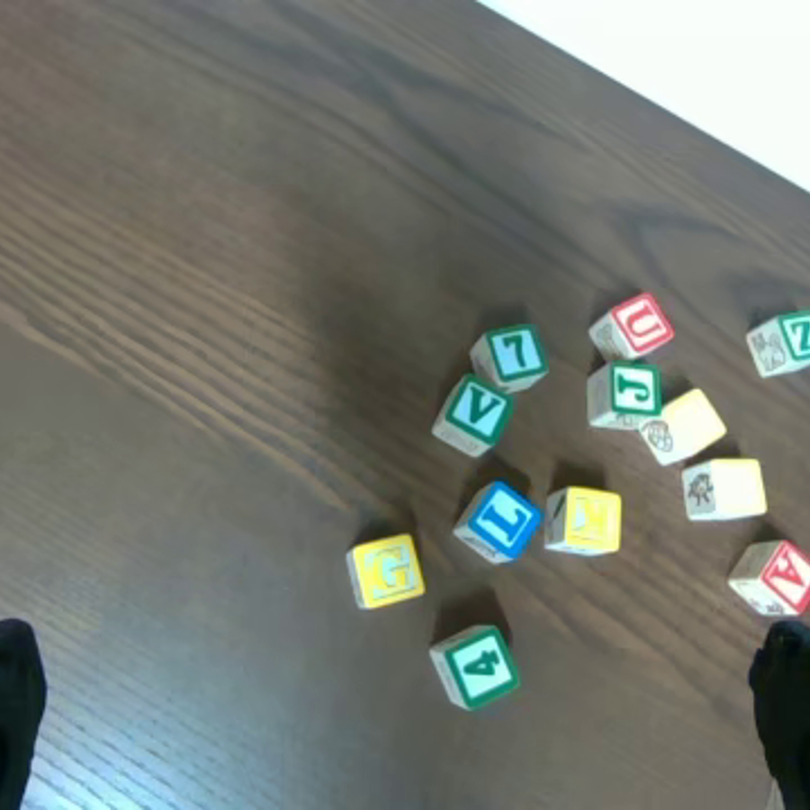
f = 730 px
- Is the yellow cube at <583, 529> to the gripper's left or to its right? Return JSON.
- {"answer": "right"}
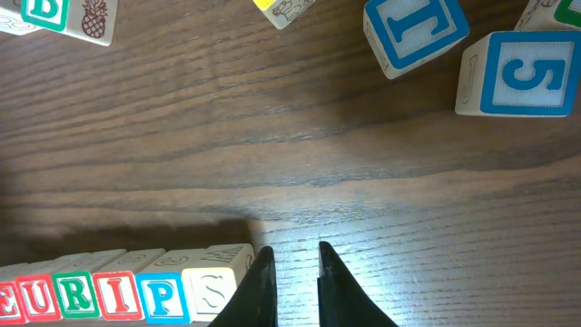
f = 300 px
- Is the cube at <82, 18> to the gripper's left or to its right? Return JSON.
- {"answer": "left"}
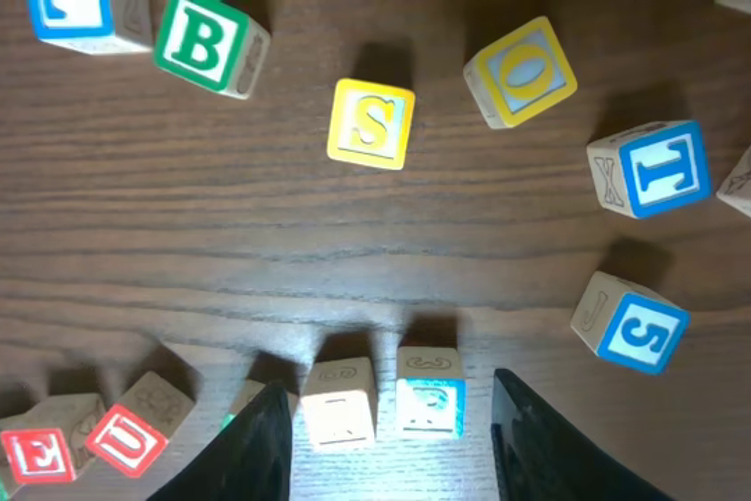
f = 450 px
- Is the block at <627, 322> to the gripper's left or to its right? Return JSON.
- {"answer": "right"}
